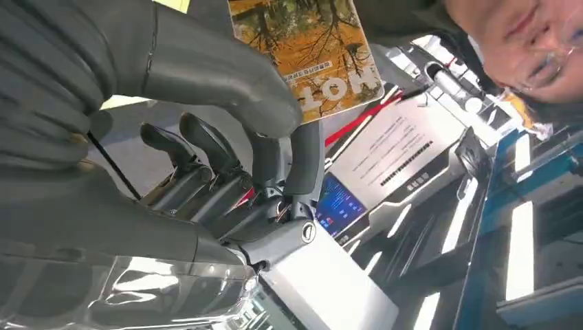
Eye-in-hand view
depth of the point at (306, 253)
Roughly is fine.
Roughly 3.60 m

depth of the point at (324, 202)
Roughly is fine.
Roughly 8.08 m

